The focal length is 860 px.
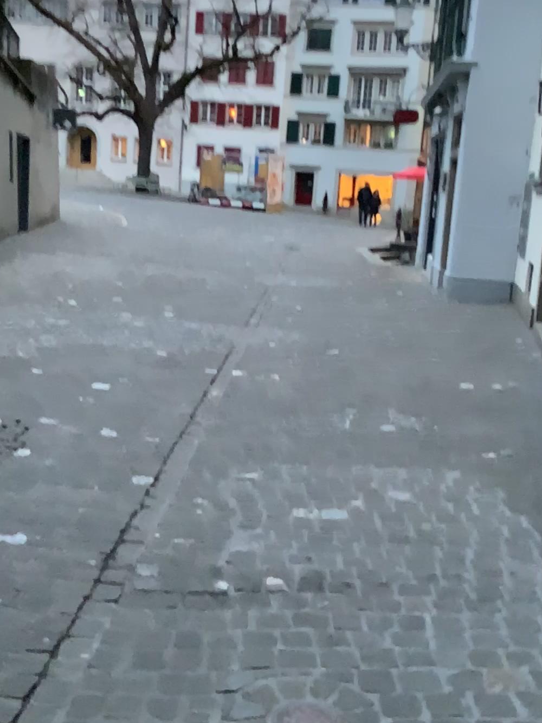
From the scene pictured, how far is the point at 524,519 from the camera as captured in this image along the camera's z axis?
333cm

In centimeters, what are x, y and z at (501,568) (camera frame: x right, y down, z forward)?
(76, 68, 291)

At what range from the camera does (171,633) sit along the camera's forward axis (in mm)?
2493

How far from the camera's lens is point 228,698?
219cm

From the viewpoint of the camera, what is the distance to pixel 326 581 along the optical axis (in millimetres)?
2827

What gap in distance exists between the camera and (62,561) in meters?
2.91

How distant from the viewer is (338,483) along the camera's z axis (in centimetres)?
371

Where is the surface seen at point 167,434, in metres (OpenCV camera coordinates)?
(-0.51, 0.36, 4.28)

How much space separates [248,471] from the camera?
384 cm

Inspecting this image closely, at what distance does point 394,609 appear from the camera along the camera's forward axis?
264 centimetres

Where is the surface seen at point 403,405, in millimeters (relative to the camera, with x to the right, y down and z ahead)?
(728, 244, 4774)

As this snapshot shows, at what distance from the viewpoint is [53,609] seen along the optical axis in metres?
2.60
